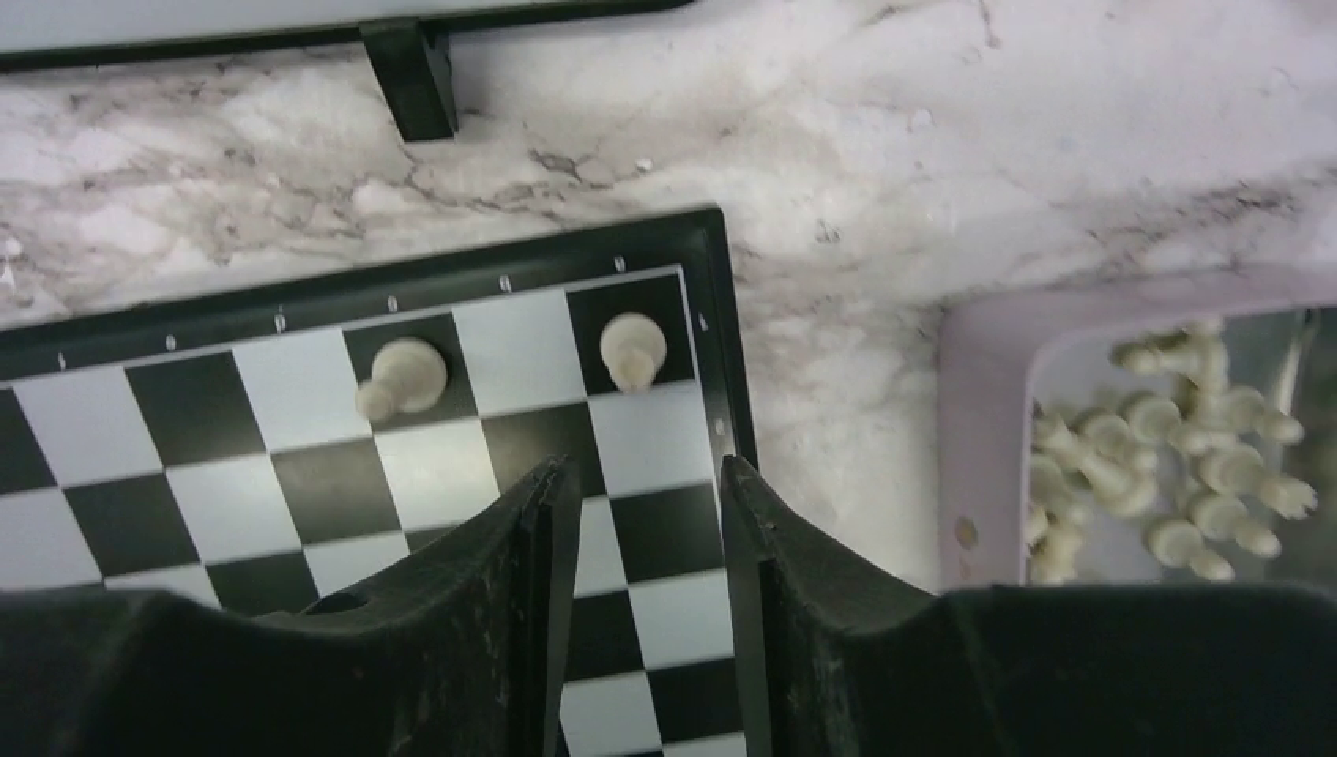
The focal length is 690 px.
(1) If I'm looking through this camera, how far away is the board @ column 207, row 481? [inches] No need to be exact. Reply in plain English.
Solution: In this image, the depth of the board @ column 207, row 481 is roughly 8 inches.
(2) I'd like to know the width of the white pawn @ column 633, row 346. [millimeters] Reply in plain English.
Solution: The breadth of the white pawn @ column 633, row 346 is about 18 millimeters.
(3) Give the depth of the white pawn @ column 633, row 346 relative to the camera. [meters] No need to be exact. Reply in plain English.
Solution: Along the camera's viewing axis, the white pawn @ column 633, row 346 is 0.19 meters out.
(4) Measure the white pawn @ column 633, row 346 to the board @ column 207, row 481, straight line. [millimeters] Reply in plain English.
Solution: From the white pawn @ column 633, row 346 to the board @ column 207, row 481 it is 133 millimeters.
